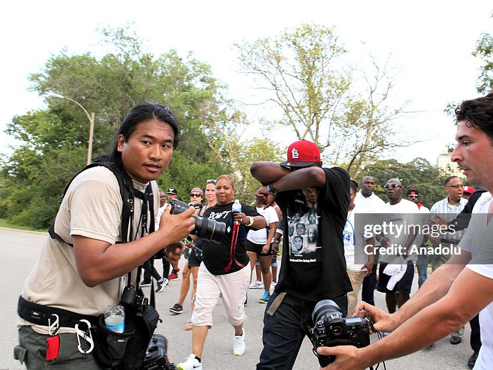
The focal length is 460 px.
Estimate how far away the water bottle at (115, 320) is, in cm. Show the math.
Endpoints: (117, 304), (117, 333)
Real size ~ 13.1 cm
Apparent size = 333 - 304 = 29 px
Depth = focal length * real size / apparent size = 460 * 13.1 / 29 = 207.8 cm
